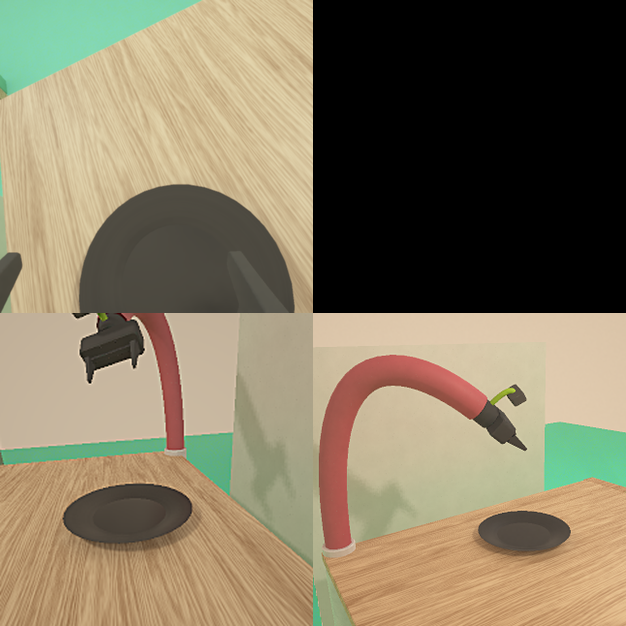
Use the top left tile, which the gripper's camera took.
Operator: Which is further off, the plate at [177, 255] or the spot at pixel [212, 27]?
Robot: The spot at pixel [212, 27]
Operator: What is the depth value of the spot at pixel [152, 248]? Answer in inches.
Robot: 15.5 in
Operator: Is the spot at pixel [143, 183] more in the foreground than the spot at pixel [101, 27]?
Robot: Yes
